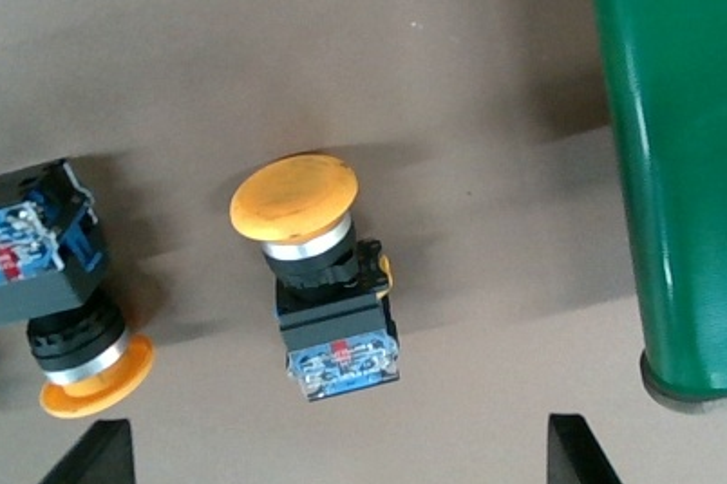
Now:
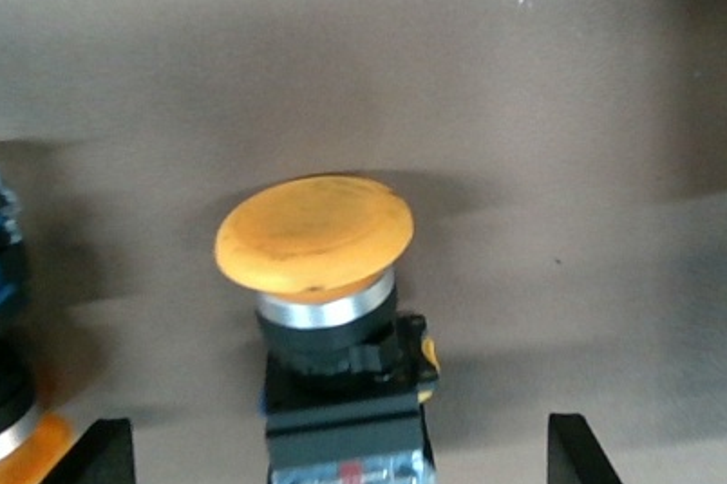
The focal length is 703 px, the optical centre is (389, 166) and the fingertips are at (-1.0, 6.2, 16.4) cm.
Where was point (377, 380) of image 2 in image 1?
[347, 287]
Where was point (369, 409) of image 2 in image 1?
[345, 306]
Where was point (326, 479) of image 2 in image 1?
[324, 354]
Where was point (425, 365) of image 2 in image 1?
[380, 274]
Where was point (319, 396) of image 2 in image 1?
[310, 301]
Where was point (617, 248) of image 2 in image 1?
[509, 181]
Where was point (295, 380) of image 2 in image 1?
[293, 292]
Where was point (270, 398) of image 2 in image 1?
[279, 305]
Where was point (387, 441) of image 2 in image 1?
[361, 326]
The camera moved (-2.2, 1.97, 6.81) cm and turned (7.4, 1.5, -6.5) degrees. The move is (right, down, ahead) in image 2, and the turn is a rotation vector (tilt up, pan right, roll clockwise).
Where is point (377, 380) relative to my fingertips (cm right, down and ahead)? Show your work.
Match in image 1: (347, 287)
Lens distortion: small
Corrected for the turn = (347, 287) rotated by (-7.4, -1.5, 6.5) degrees = (308, 376)
Shift in x = 308 − 377 = -69 px
Pixels from centre = 308 − 389 = -81 px
Depth = (focal length × move right − pixels from centre × move ahead) ÷ shift = (703 × (-2.2) − (-81) × 6.81) ÷ (-69) = (-1546.6 − (-551.61)) ÷ (-69) = -994.99 ÷ (-69) = 14.4 cm
Right of the camera = (x − centre x) × depth ÷ focal length = (377 − 389) × 14.4 ÷ 703 = -0.2 cm
Down from the camera = (y − centre y) × depth ÷ focal length = (380 − 166) × 14.4 ÷ 703 = 4.4 cm
From the fingertips = (right, down, depth) − fingertips = (-0.2, 4.4, 14.4) − (-1.0, 6.2, 16.4) = (0.8, -1.8, -2.0) cm
Between the fingers? no
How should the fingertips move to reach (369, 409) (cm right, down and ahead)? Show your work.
Match in image 1: (345, 306)
Lens distortion: small
Corrected for the turn = (345, 306) rotated by (-7.4, -1.5, 6.5) degrees = (303, 396)
Shift in x = 303 − 369 = -66 px
Pixels from centre = 303 − 389 = -86 px
Depth = (focal length × move right − pixels from centre × move ahead) ÷ shift = (703 × (-2.2) − (-86) × 6.81) ÷ (-66) = (-1546.6 − (-585.66)) ÷ (-66) = -960.94 ÷ (-66) = 14.6 cm
Right of the camera = (x − centre x) × depth ÷ focal length = (369 − 389) × 14.6 ÷ 703 = -0.4 cm
Down from the camera = (y − centre y) × depth ÷ focal length = (409 − 166) × 14.6 ÷ 703 = 5.0 cm
From the fingertips = (right, down, depth) − fingertips = (-0.4, 5.0, 14.6) − (-1.0, 6.2, 16.4) = (0.6, -1.2, -1.8) cm
Between the fingers? maybe
